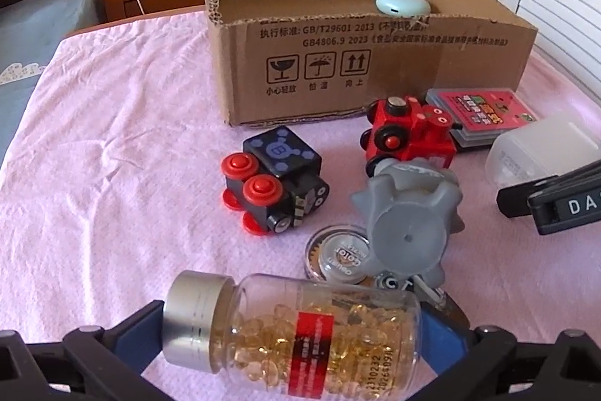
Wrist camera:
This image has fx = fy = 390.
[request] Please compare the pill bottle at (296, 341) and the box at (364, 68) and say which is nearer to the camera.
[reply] pill bottle
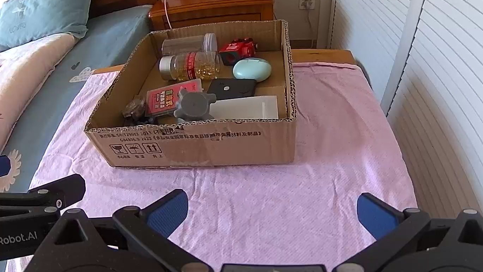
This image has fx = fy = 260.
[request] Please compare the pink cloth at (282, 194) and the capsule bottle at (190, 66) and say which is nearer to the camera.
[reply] pink cloth
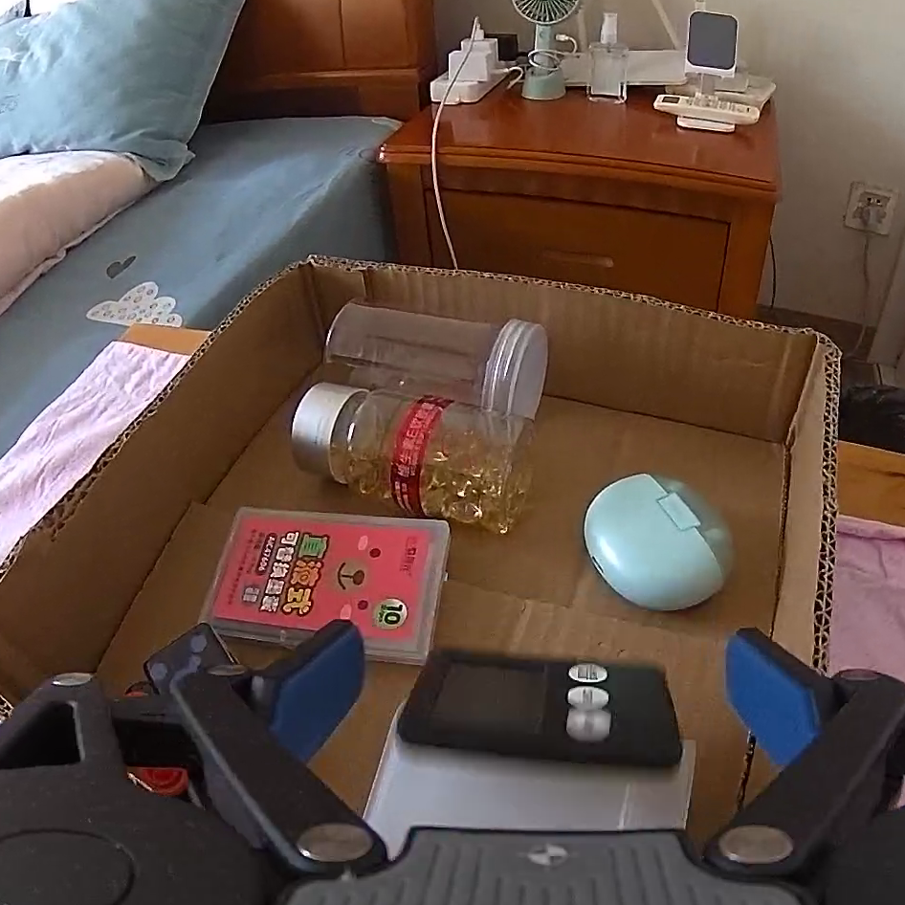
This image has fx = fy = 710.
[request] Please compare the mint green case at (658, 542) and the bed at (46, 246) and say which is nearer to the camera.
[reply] mint green case
